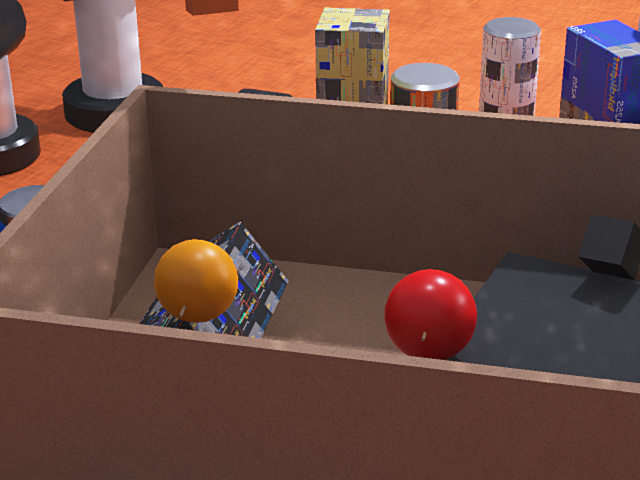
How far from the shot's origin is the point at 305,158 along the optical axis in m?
1.167

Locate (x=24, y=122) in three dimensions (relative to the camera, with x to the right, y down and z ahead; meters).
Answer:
(-0.337, -0.134, 1.445)

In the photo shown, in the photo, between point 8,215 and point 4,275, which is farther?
point 8,215

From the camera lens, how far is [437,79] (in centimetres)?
134.5

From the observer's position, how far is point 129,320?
113.5cm

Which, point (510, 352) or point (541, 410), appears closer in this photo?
point (541, 410)

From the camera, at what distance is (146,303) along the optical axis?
3.805 ft

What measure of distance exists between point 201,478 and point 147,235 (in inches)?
15.88

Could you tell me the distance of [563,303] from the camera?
1031 millimetres

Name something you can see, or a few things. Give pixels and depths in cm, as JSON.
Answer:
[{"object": "cube", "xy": [611, 247], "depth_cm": 103.3}]

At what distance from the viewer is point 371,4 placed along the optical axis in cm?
190.5

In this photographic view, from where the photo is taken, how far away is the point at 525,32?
1434mm

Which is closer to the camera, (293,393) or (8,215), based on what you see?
(293,393)

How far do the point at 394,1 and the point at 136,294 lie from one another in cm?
89.4

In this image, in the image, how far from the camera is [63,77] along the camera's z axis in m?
1.659

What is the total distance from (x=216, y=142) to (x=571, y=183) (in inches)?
12.86

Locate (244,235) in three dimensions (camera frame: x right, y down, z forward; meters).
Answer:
(-0.065, -0.004, 1.085)

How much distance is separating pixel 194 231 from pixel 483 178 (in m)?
0.289
